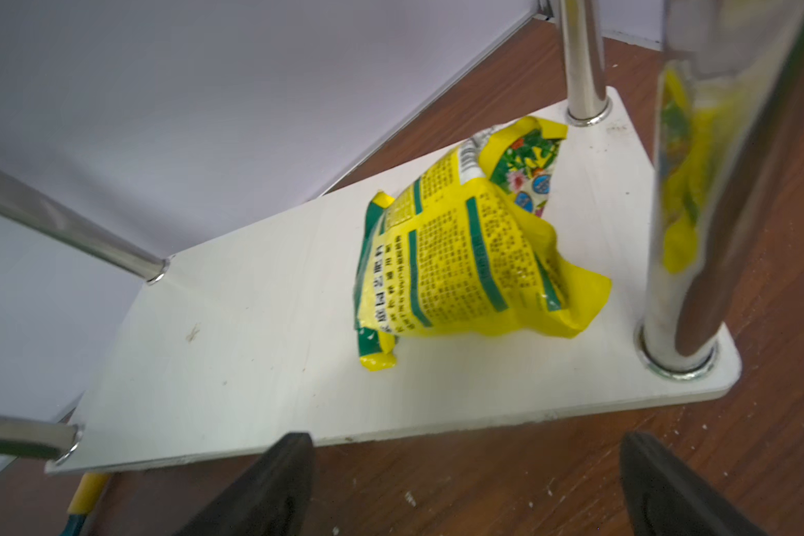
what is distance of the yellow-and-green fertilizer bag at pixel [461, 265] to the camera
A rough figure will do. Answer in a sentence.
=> The camera sees the yellow-and-green fertilizer bag at a depth of 148 millimeters.
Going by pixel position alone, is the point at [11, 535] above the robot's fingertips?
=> No.
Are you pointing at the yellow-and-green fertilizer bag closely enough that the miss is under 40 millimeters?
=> Yes
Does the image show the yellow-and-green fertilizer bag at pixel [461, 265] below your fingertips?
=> No.
